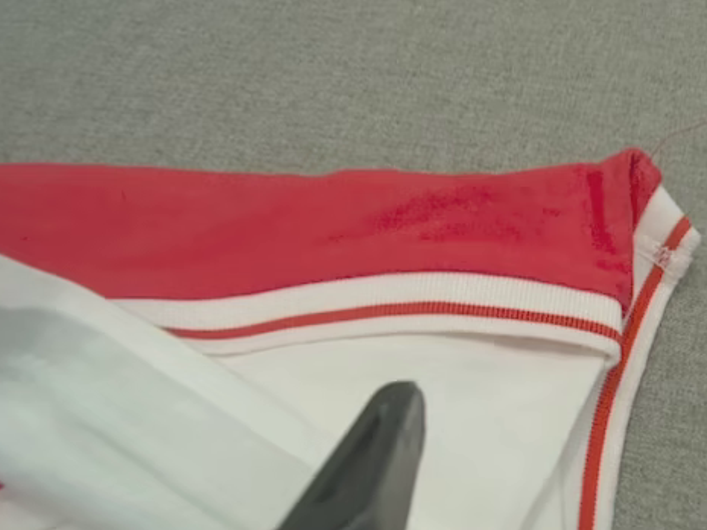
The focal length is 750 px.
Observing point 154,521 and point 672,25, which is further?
point 672,25

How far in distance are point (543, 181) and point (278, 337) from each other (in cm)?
7.8

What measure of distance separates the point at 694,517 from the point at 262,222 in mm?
133

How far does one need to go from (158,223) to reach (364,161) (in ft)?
0.194

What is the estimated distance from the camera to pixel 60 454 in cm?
16.3

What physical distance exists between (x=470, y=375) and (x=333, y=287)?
4.1 centimetres

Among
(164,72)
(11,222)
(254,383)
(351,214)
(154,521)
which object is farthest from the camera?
(164,72)

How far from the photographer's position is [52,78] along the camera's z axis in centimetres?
28.7

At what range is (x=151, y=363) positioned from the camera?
163 millimetres

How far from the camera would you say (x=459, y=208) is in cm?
19.6

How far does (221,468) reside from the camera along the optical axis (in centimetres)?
15.7

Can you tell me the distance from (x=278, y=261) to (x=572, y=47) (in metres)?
0.127

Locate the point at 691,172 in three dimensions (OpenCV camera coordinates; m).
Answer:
(0.098, -0.028, 0.207)

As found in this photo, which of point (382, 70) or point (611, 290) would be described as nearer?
point (611, 290)

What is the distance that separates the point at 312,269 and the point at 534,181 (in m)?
0.062

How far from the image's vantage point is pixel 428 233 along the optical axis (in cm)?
19.4

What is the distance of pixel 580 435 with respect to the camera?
0.163 metres

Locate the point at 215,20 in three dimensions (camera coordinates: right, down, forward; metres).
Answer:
(-0.046, -0.086, 0.294)

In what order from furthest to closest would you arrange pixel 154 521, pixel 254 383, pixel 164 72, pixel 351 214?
pixel 164 72 → pixel 351 214 → pixel 254 383 → pixel 154 521

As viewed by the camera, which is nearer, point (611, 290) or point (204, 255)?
point (611, 290)

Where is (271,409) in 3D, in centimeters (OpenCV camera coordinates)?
(-1.7, 3.0, 16.3)

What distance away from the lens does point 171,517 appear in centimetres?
15.7

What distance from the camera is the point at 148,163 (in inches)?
9.80
